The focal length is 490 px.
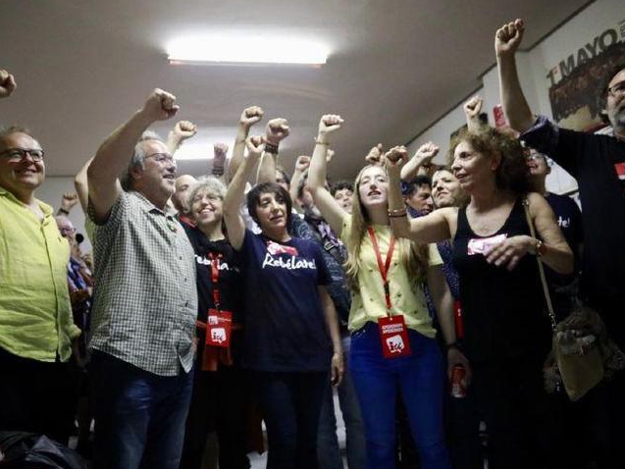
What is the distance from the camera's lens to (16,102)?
15.0ft

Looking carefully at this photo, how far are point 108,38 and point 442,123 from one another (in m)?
3.91

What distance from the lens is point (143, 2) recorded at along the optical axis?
3376mm

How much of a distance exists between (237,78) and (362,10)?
1357 mm

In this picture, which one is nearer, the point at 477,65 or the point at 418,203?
the point at 418,203

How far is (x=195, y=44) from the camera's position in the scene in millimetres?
3976

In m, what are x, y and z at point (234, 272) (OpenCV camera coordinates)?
(-0.36, 0.17, 2.23)

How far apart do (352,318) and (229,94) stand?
3.35m

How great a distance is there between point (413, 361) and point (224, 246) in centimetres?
95

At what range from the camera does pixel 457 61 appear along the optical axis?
4.76 m

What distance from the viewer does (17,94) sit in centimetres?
441

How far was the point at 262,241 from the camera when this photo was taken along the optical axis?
7.26 feet

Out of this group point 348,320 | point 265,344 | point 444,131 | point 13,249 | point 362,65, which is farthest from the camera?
point 444,131

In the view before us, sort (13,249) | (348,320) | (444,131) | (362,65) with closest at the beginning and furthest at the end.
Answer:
(13,249) < (348,320) < (362,65) < (444,131)

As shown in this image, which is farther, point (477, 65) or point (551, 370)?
point (477, 65)

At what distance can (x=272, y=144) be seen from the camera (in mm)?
2480

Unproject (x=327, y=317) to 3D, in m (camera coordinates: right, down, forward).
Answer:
(0.07, 0.39, 2.32)

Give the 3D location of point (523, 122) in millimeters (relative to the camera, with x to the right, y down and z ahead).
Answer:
(806, -431, 1967)

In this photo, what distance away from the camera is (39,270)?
165cm

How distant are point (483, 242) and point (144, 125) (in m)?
1.19

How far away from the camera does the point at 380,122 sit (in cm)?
608

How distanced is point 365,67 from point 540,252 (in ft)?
11.2

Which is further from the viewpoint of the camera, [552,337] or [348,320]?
[348,320]
